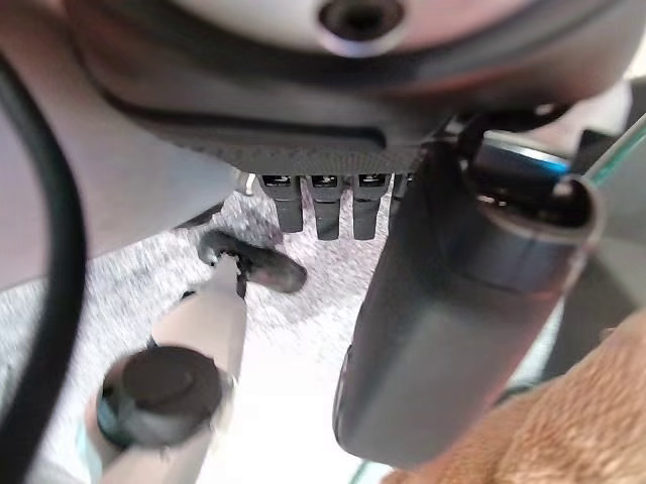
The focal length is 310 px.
Q: what is distance of the surface at (113,151) to the camera
A. 3.1 centimetres
B. 6.5 centimetres
A: B
Q: So how far away from us is the surface at (474,310) in this picture?
A. 3.1 centimetres
B. 4.5 centimetres
C. 6.4 centimetres
A: C
Q: Looking at this photo, what's the depth of the surface at (288,314)?
A. 491.6 centimetres
B. 248.3 centimetres
C. 125.4 centimetres
D. 63.3 centimetres
A: D
Q: How far away from the viewer does the surface at (429,246) sit?
A. 3.0 centimetres
B. 6.4 centimetres
A: B
